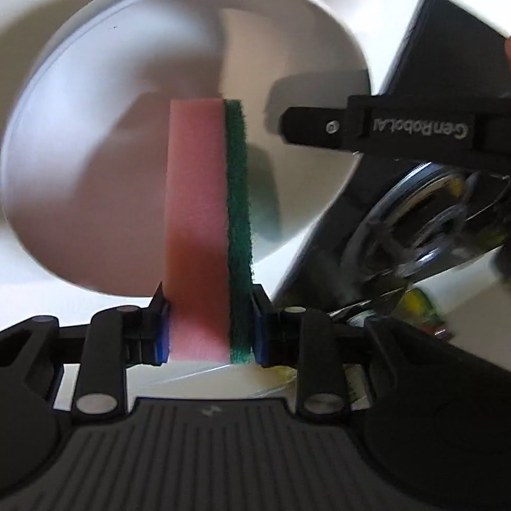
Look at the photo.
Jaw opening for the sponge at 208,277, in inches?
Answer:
1.1
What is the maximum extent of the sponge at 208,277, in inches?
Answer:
3.6
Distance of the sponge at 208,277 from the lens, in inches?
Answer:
4.9
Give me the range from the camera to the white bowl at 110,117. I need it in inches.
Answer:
6.7
